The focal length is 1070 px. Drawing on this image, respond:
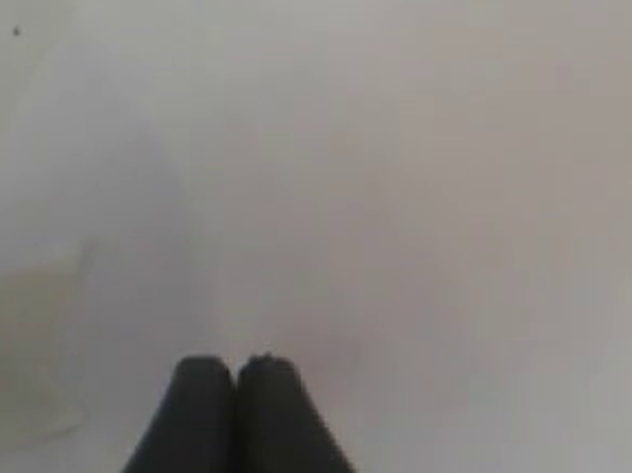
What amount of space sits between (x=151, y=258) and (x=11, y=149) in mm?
20

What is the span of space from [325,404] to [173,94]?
0.041m

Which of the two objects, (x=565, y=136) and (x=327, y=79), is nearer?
(x=327, y=79)

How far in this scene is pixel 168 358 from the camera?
12.1cm

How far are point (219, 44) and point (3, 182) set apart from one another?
32 mm

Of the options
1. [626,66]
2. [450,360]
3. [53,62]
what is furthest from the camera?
[626,66]

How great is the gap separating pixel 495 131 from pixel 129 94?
0.054 meters

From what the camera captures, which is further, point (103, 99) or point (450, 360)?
point (450, 360)

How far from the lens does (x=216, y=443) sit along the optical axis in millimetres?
97

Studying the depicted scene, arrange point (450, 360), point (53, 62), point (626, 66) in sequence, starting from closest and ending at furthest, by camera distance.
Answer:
1. point (53, 62)
2. point (450, 360)
3. point (626, 66)

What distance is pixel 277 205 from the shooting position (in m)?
0.130

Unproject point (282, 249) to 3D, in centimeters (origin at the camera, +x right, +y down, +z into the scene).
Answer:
(-0.4, 0.2, 13.0)

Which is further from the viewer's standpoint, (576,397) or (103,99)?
(576,397)

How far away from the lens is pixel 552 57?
0.157m

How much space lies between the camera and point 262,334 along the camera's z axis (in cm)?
12.8

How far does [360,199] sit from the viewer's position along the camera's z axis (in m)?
0.137

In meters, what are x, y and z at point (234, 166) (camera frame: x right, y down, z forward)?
(-0.010, -0.008, 0.128)

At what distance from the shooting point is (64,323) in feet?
0.378

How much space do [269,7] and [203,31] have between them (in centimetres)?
1.0

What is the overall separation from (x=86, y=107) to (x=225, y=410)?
1.52 inches

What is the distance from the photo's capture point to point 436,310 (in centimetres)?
14.2

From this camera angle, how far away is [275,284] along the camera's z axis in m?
0.129

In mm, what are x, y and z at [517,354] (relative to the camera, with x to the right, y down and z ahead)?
(27, 15, 148)
